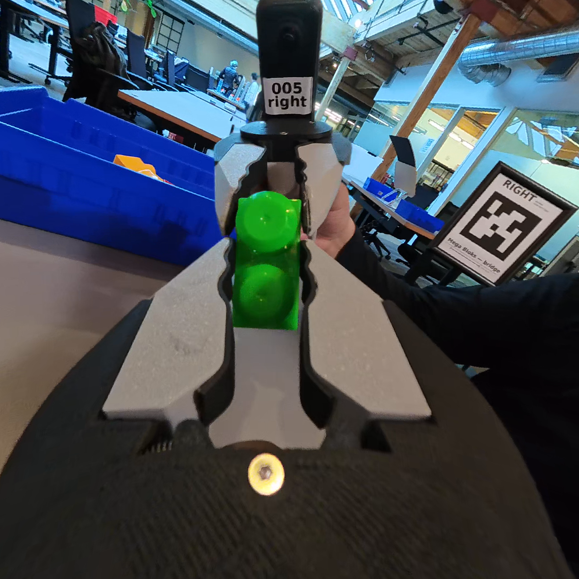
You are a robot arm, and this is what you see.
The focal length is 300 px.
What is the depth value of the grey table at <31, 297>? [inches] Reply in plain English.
The distance between the lens and the grey table at <31, 297> is 9.1 in.
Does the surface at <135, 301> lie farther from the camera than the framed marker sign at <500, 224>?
nope
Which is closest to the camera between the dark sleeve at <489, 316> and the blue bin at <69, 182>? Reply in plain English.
Looking at the dark sleeve at <489, 316> and the blue bin at <69, 182>, the camera sits closer to the blue bin.
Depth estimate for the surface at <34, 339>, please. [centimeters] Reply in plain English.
The range from the camera to the surface at <34, 339> is 20.8 cm.
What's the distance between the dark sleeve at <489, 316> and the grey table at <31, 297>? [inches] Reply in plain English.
From the dark sleeve at <489, 316> to the grey table at <31, 297> it is 20.7 in.
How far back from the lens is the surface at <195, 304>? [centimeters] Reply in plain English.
The depth of the surface at <195, 304> is 9.1 cm.
